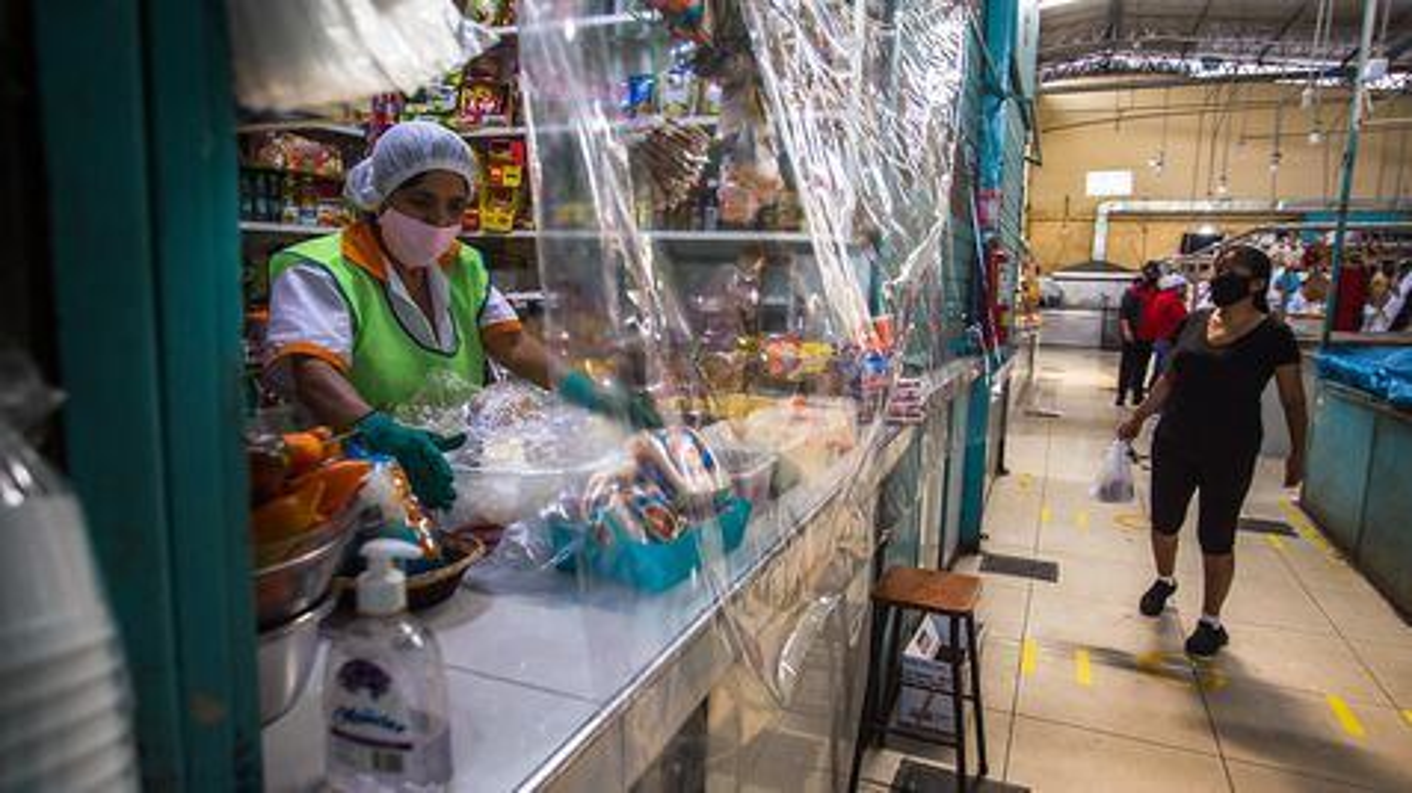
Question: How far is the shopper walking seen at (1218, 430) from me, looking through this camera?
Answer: 403.2 cm

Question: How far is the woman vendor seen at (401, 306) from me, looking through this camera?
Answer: 248.3 cm

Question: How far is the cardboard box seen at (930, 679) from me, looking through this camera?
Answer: 322.5 cm

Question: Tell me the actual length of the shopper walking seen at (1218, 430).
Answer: 153.0 cm

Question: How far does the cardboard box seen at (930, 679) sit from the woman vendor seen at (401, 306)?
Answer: 188.8 cm

